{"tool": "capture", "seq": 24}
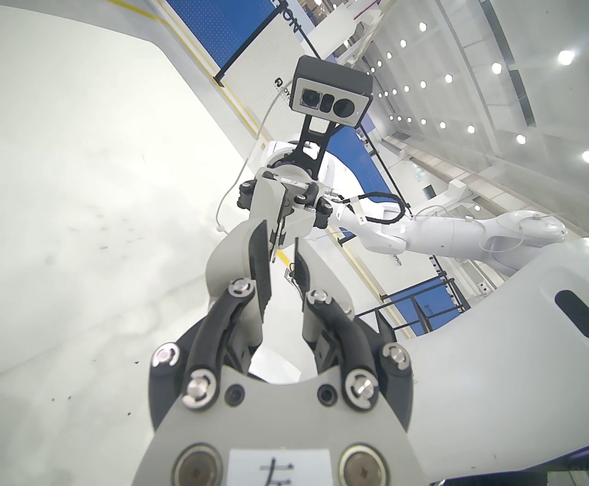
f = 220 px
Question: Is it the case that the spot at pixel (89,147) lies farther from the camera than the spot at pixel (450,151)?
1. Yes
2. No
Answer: 2.

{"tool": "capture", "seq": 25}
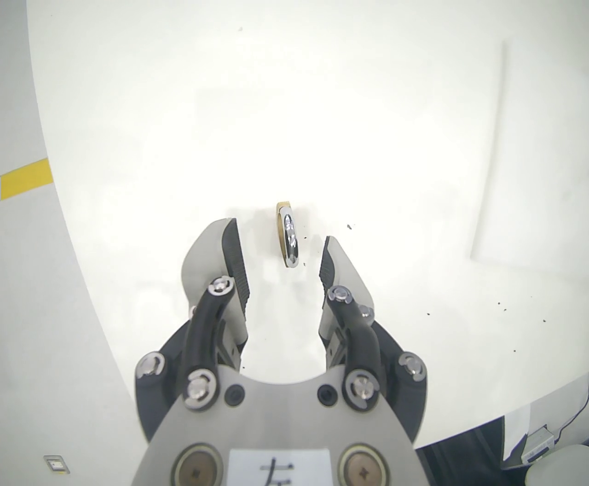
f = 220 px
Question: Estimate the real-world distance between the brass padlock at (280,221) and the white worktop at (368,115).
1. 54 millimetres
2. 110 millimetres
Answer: 2.

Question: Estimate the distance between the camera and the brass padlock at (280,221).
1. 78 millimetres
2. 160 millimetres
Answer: 2.

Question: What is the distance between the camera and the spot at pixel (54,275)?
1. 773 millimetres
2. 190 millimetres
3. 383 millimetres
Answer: 2.

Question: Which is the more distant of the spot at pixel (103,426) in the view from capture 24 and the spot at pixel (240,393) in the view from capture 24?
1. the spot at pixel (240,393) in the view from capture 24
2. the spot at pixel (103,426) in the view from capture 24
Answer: 2.

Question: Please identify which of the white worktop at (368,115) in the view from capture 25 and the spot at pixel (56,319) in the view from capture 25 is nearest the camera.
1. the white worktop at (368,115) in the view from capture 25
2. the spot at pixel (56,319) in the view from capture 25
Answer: 1.

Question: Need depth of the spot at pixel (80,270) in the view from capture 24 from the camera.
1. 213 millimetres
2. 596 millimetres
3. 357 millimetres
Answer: 1.

